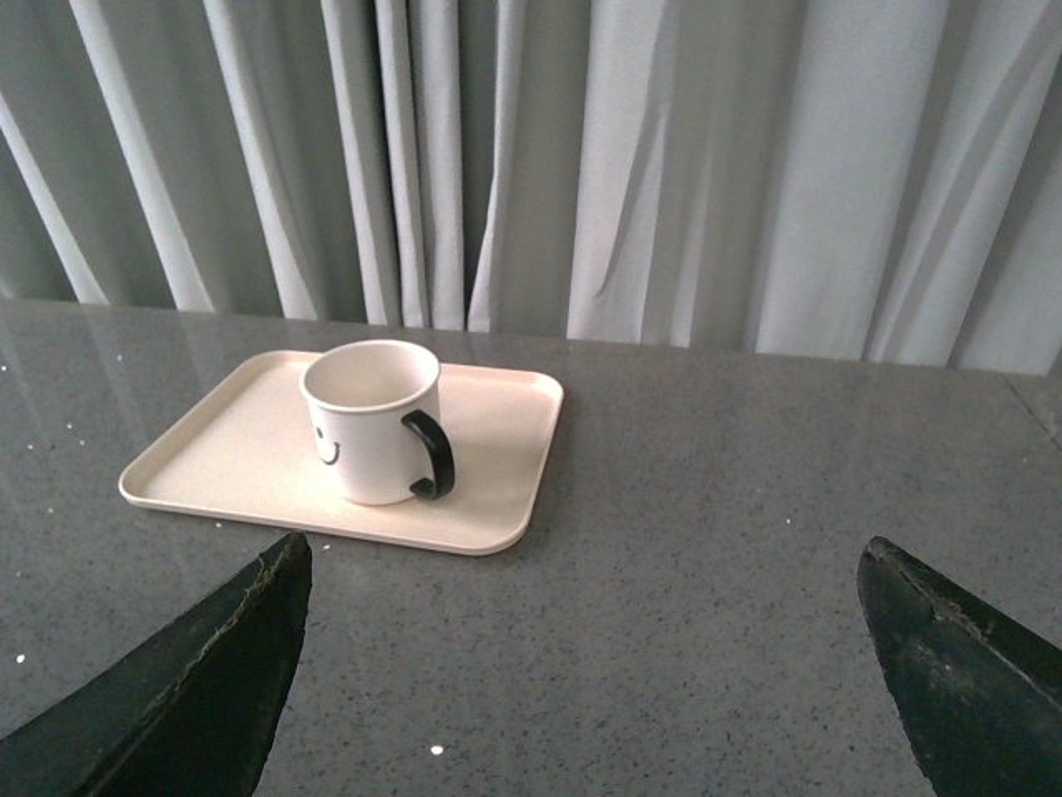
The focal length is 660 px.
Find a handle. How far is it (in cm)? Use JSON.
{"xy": [428, 488], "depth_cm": 45.1}
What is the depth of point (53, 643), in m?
0.373
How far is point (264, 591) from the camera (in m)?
0.082
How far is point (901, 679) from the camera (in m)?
0.089
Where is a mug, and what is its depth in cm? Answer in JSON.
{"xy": [370, 391], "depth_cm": 49.2}
